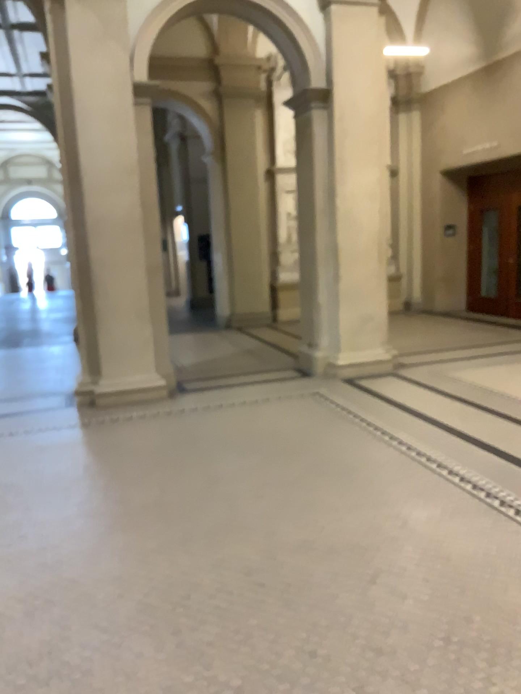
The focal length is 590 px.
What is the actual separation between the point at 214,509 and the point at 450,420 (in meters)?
2.32

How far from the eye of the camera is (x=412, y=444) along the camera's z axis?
4.39 metres

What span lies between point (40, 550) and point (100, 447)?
5.13 ft

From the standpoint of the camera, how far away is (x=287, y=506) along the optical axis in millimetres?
3494

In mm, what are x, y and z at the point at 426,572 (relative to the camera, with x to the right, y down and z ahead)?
(779, 1088, 2750)

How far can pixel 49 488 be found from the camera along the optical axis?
12.8 feet

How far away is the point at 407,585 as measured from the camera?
2652 millimetres

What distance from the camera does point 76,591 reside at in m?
2.72

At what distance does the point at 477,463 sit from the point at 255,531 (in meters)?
1.69

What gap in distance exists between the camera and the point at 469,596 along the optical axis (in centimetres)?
255

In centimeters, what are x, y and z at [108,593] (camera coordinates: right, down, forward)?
(-69, 116, 269)

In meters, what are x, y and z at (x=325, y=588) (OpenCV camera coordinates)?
(0.30, 1.13, 2.66)

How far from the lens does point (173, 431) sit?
4.95m

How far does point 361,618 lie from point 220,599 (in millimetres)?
622

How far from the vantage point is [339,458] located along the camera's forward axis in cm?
422

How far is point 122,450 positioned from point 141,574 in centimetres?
182

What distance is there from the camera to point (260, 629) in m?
2.41
